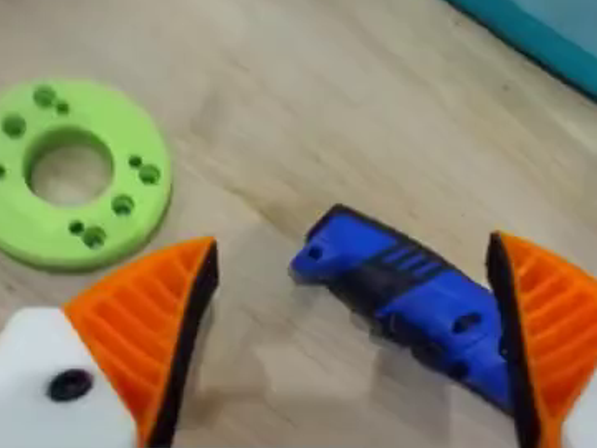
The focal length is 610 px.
What's the camera's distance to the blue cylindrical powered screwdriver at pixel [410, 300] (inches)? No need to be exact. Answer in JSON.
Answer: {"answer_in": 11}
Depth-wise, the surface at [78, 103] or the teal fabric pouch at pixel [594, 7]: which comes first? Answer in JSON.
Answer: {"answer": "surface at [78, 103]"}
Please report the distance between the lens and the surface at [25, 35]. Report lengths in inches. No need to be exact. Answer in JSON.
Answer: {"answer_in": 12}
What is the distance between the blue cylindrical powered screwdriver at pixel [410, 300] and the teal fabric pouch at pixel [594, 7], measured point to point (inches)? No need to be exact. Answer in JSON.
Answer: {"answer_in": 9}
How far back from the lens is the surface at [589, 0] (inches)? No need to be exact. Answer in JSON.
Answer: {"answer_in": 14}
